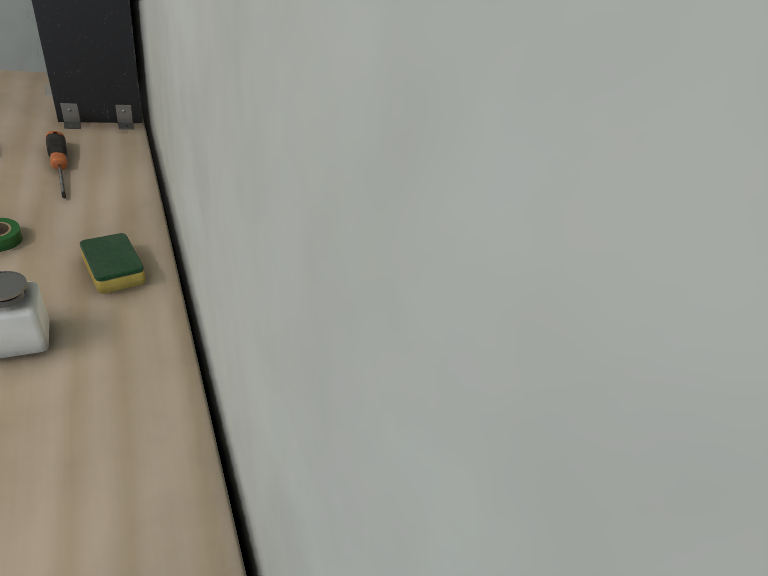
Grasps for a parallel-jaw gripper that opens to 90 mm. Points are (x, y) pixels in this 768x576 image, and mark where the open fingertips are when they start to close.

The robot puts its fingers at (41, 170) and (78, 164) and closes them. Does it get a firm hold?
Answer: Yes

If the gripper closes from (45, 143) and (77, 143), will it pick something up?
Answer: No

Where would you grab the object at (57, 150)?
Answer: [[42, 152], [73, 160]]

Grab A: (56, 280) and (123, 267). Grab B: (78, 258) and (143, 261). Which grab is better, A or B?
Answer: B

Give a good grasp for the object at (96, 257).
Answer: [[81, 274], [143, 260]]

